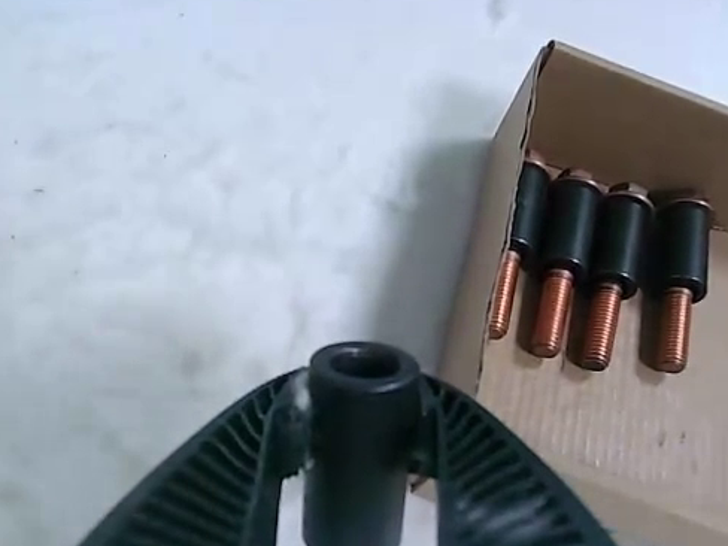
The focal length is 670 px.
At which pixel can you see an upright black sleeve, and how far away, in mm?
(357, 458), 121 mm

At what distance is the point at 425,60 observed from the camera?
282 mm

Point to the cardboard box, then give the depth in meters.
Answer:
(692,139), 0.234 meters

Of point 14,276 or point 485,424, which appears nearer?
point 485,424

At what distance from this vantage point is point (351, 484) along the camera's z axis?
0.124m

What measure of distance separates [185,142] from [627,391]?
17.1cm

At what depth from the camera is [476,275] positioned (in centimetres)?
21.3

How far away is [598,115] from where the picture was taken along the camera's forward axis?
9.34 inches

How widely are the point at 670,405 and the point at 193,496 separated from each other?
17.7 centimetres

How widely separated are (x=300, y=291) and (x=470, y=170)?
0.086m

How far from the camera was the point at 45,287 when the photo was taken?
0.659 ft

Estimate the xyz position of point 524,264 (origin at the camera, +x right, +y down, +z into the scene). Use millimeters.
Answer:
(58, -3, 242)

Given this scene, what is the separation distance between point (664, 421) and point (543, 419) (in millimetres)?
42

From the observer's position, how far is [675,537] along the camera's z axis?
6.52 inches

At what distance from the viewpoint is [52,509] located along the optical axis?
0.173m

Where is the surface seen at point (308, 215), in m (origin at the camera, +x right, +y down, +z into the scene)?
(-0.019, -0.020, 0.232)

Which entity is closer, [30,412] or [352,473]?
[352,473]

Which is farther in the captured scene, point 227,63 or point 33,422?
point 227,63

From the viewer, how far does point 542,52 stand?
22.5cm
